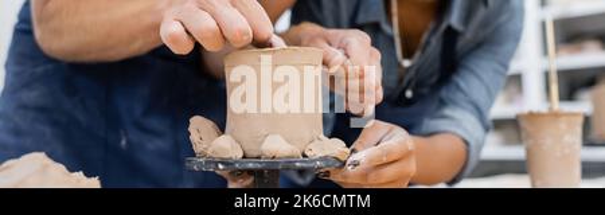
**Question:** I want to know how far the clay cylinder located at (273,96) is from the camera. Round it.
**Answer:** 37 in

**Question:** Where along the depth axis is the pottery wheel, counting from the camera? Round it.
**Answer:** 34 in

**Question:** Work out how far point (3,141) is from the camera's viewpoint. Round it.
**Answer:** 42 in

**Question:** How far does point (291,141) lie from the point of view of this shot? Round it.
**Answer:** 36 in

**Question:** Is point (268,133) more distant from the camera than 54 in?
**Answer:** No

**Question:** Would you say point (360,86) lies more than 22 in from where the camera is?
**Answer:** Yes

